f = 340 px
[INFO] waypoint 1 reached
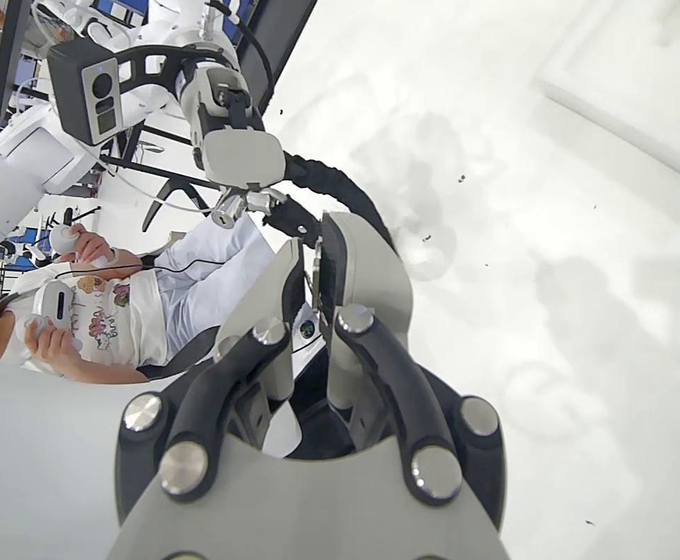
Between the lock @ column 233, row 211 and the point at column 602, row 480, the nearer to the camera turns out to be the lock @ column 233, row 211.
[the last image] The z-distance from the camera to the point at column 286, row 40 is 965 millimeters.
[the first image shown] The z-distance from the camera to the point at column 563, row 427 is 327 millimeters.
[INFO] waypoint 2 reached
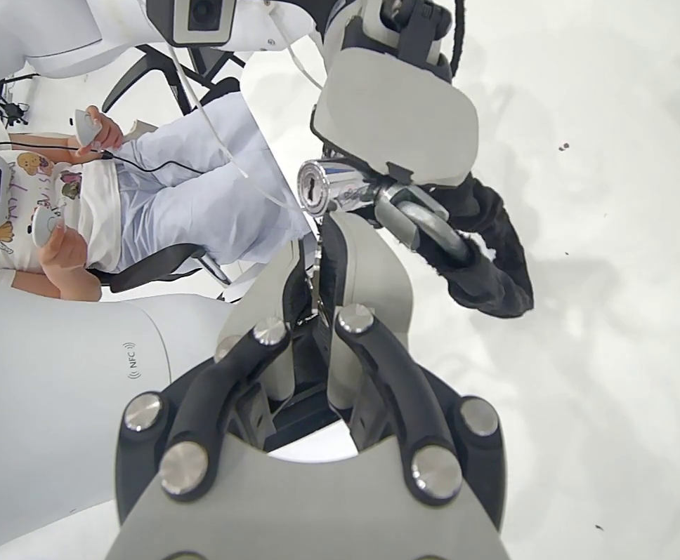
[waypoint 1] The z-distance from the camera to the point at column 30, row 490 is 289 millimeters.
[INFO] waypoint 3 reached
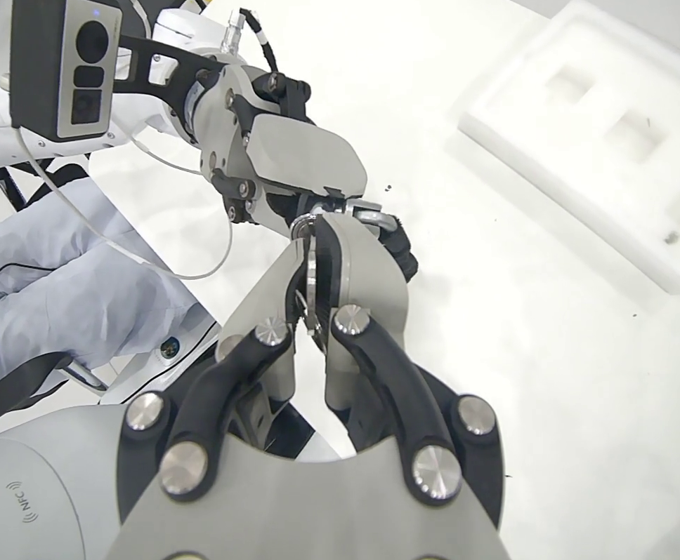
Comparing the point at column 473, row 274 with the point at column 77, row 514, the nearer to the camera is the point at column 77, row 514.
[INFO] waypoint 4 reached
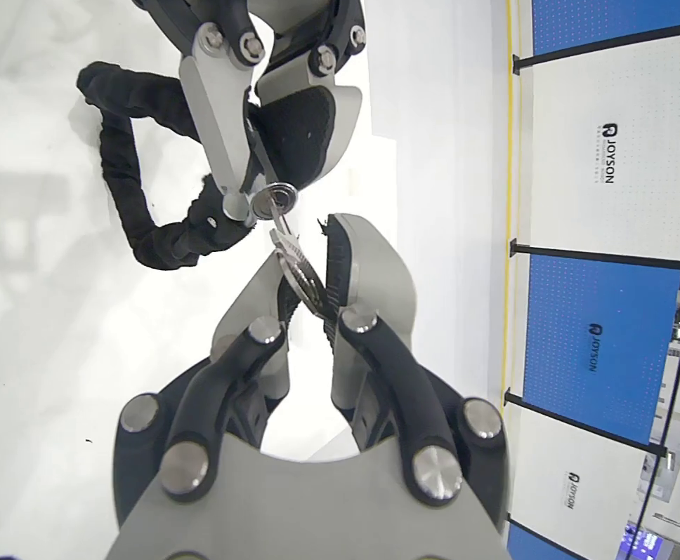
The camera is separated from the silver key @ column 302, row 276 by 107 millimeters.
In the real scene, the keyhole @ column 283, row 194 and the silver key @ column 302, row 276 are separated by 41 millimeters, point to point.
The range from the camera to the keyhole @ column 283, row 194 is 129 millimeters.
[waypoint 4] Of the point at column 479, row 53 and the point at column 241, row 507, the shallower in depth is the point at column 241, row 507.
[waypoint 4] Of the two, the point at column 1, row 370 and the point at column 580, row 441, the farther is the point at column 580, row 441.
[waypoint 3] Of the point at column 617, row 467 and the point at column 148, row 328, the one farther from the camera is the point at column 148, row 328.
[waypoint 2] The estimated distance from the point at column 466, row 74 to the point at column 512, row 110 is 73 millimeters.
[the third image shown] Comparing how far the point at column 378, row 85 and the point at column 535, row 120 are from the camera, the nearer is the point at column 535, row 120.
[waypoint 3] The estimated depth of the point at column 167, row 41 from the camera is 242 millimeters.
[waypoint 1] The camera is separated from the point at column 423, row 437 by 64 millimeters.
